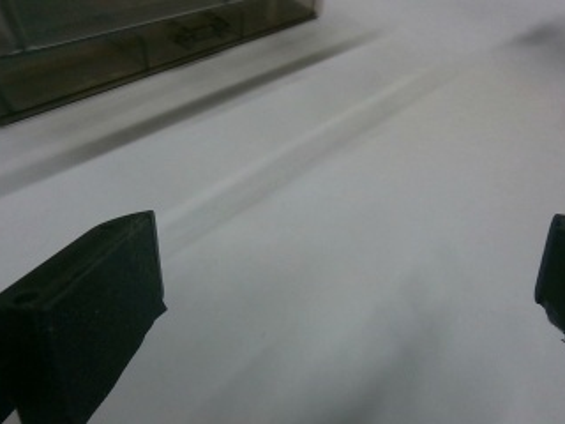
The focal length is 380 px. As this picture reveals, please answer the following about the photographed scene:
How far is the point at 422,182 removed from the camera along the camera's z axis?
0.20 m

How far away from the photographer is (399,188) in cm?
19.2

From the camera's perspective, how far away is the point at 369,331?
0.14 metres

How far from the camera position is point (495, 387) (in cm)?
13.2

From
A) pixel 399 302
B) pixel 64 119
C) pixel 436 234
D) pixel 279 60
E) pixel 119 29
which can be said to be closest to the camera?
pixel 119 29

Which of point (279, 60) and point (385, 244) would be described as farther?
point (279, 60)

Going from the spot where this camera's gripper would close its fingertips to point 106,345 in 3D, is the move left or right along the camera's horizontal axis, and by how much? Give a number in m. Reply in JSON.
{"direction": "left", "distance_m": 0.051}

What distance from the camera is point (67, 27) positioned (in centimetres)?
11.6

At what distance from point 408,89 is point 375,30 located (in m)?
0.08

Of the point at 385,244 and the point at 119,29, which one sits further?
the point at 385,244

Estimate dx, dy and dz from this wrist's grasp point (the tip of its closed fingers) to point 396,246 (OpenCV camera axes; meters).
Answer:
(0.032, 0.009, 0.056)

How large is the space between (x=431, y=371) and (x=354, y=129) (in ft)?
0.44

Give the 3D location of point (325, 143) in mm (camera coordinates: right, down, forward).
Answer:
(24, -37, 207)

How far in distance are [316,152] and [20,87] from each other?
0.473 feet

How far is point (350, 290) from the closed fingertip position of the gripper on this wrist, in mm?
48

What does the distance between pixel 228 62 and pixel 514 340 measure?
0.22 metres

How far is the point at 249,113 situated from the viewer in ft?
0.71

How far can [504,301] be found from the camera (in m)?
0.15

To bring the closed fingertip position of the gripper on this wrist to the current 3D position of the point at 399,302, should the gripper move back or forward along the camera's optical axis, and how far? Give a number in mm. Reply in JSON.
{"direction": "forward", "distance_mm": 38}

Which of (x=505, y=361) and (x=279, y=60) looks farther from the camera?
(x=279, y=60)

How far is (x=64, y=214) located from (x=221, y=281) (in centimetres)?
7.1

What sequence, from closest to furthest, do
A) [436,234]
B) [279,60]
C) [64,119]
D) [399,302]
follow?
[399,302], [436,234], [64,119], [279,60]

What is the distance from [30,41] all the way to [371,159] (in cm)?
15.1

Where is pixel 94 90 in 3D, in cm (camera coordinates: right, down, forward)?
(-10.0, -6.5, 21.1)

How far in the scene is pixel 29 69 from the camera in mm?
185

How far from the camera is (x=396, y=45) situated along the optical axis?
11.45 inches

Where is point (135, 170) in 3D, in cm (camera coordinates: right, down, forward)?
(-6.7, -1.9, 18.0)
